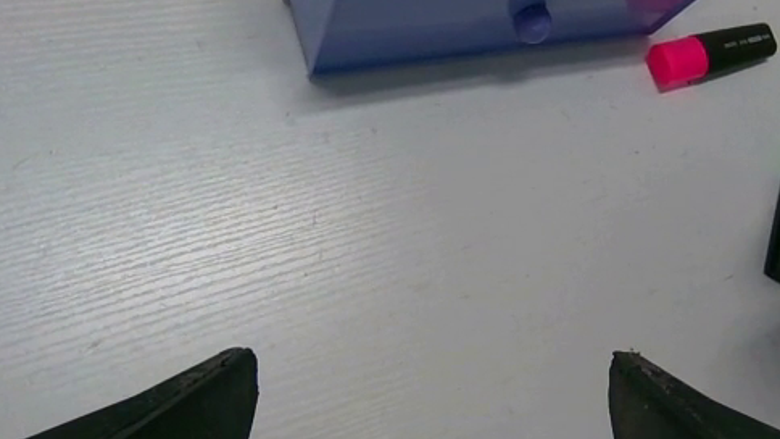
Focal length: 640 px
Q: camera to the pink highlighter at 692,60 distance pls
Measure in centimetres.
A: 38.7
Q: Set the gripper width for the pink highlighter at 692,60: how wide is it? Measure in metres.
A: 0.027
